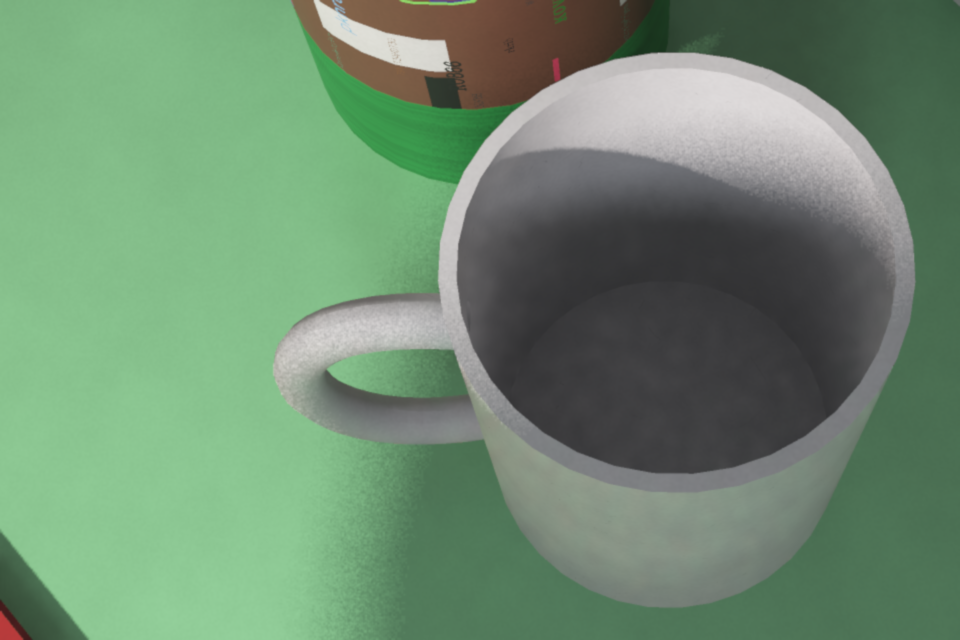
Estimate how far from the lens the point at 289,381 is. I need it in cm.
29.6
Estimate the distance between the camera and the mug at 648,322. I need it in cm.
36.4
How far away does the point at 36,510 sit from the point where this was shot in cm?
36.7
